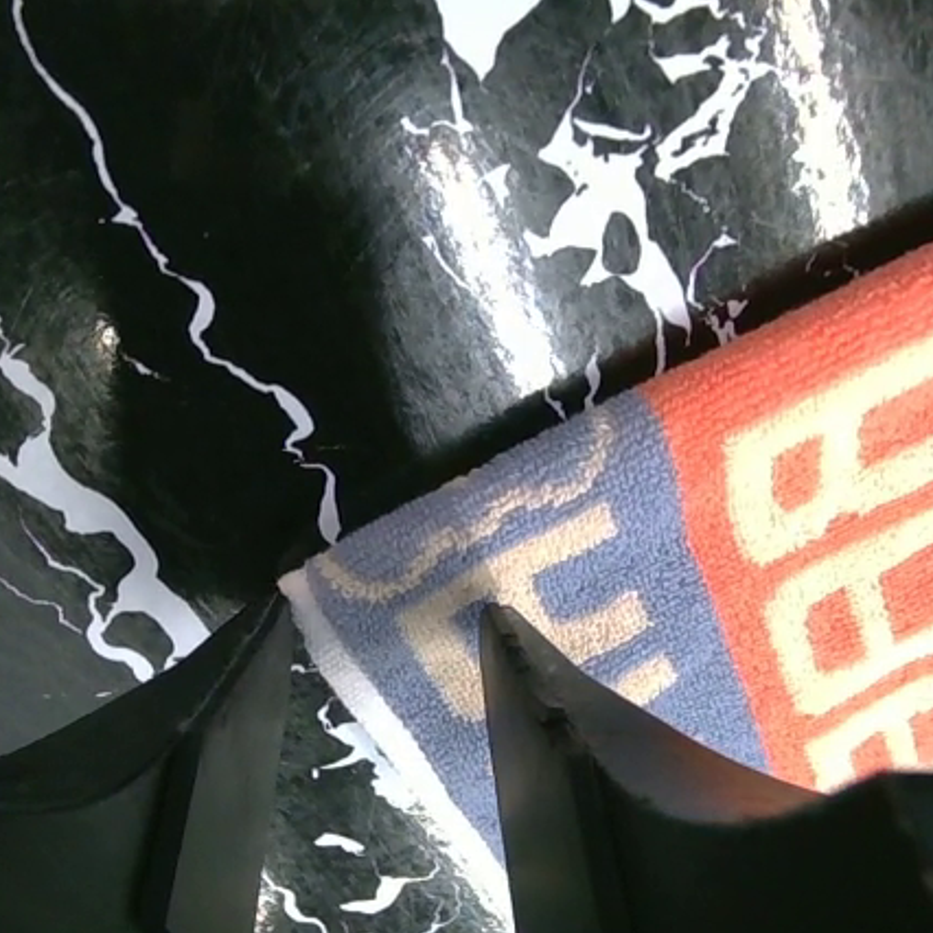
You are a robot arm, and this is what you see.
Operator: Is the robot's tool lined up with the towel at pixel x=813, y=546, allowing 4.6 cm of error?
Robot: no
